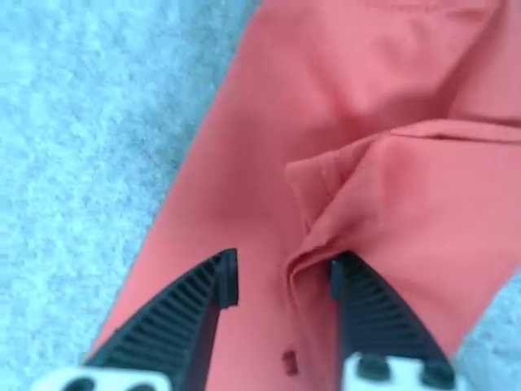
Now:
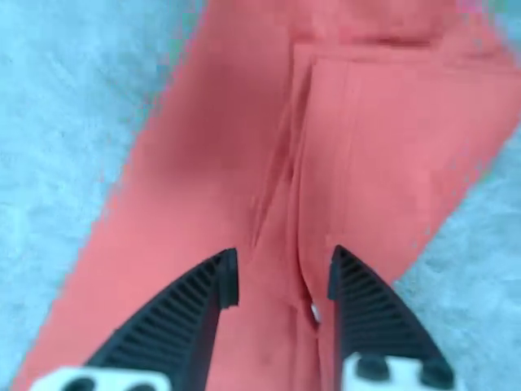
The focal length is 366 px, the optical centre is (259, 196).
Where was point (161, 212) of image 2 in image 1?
hidden
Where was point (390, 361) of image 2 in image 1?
on the gripper
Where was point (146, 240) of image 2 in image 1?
hidden
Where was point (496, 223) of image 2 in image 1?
out of view
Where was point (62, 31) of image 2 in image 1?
[87, 91]
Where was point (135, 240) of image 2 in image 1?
hidden
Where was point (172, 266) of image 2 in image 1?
hidden
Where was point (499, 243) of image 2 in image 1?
out of view
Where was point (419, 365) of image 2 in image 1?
on the gripper
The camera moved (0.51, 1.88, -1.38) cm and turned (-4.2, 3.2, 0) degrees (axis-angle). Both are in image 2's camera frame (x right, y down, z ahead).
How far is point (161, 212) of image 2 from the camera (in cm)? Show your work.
In image 1: hidden, so can't triangulate
Depth ≈ 18.7 cm
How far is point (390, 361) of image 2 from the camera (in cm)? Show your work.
In image 1: it moves with the camera, so can't triangulate
Depth ≈ 7.7 cm
